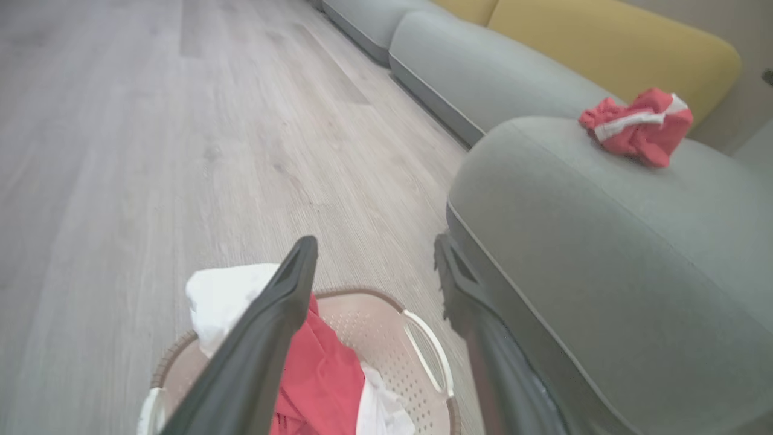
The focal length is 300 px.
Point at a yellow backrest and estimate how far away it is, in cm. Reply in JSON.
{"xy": [635, 50], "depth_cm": 116.7}
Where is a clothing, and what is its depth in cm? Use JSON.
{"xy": [640, 130], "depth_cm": 46.2}
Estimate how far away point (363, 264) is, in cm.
65.5
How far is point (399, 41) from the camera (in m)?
1.591
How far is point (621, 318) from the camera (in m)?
0.407
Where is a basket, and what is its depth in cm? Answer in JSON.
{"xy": [377, 327], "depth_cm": 44.8}
